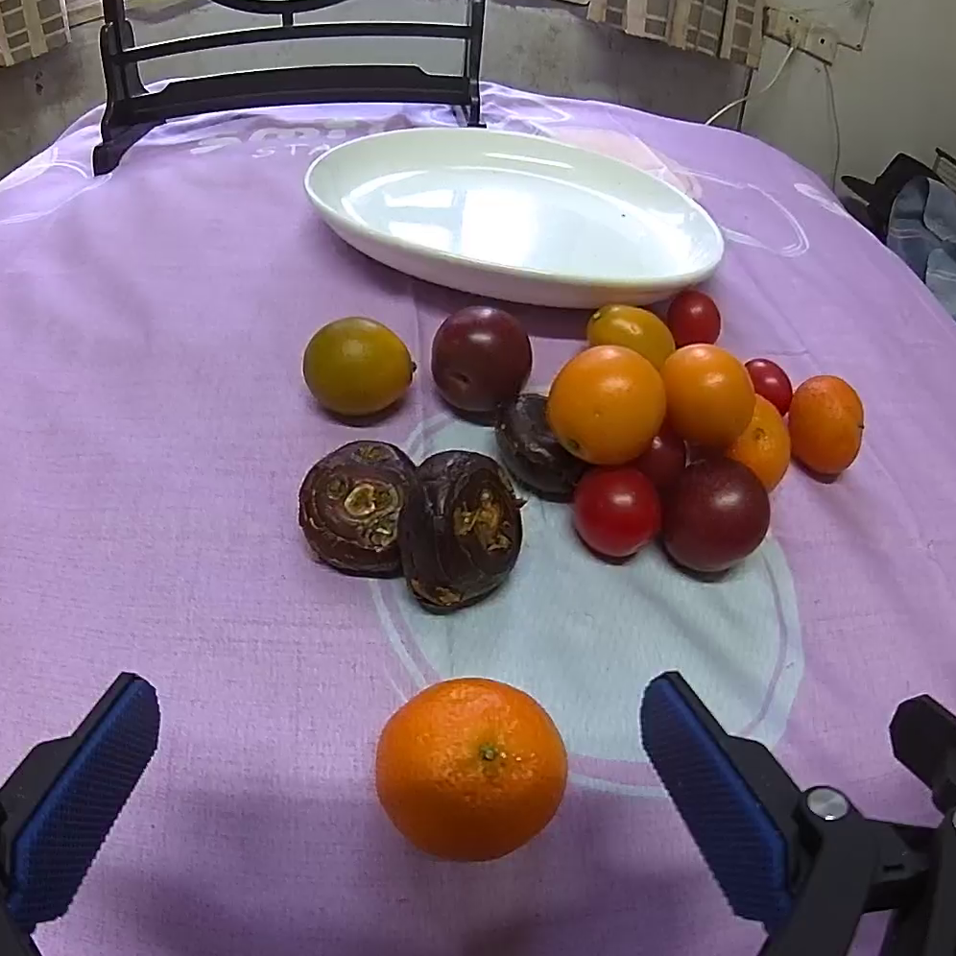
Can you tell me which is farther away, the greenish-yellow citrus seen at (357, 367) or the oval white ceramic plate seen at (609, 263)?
Looks like the oval white ceramic plate.
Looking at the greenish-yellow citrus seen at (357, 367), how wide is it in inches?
Just about 1.6 in.
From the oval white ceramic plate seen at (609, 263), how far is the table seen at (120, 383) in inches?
Somewhere around 10.9 in.
